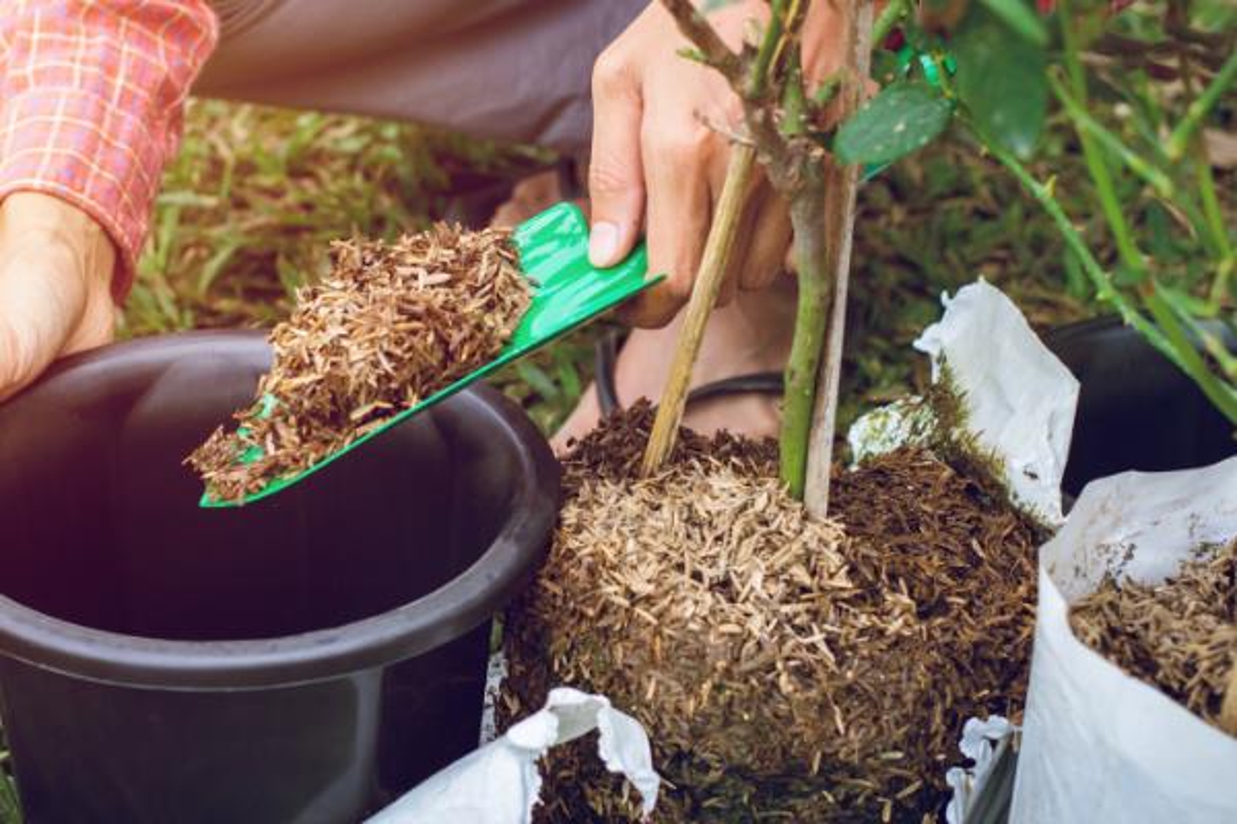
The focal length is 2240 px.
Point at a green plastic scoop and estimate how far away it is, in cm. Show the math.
Pixel: (539, 324)
Edge pixels: (201, 505), (642, 246)
Span in the image = sqrt((642 - 201)^2 + (505 - 246)^2) = 511 px
Physical span: about 22.2 cm
Distance from the camera = focal length * physical span / span in the image = 2240 * 22.2 / 511 = 97.3 cm
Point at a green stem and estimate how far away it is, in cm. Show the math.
Pixel: (805, 330)
Edge pixels: (796, 499), (813, 165)
Span in the image = sqrt((813 - 796)^2 + (499 - 165)^2) = 334 px
Physical span: about 13.5 cm
Distance from the camera = focal length * physical span / span in the image = 2240 * 13.5 / 334 = 90.5 cm
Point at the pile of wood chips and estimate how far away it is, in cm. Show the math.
Pixel: (370, 349)
Edge pixels: (205, 481), (510, 242)
Span in the image = sqrt((510 - 205)^2 + (481 - 242)^2) = 387 px
Physical span: about 15.9 cm
Distance from the camera = focal length * physical span / span in the image = 2240 * 15.9 / 387 = 92.0 cm
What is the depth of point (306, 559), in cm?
102.3
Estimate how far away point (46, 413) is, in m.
0.96
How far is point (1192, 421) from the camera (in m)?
1.11
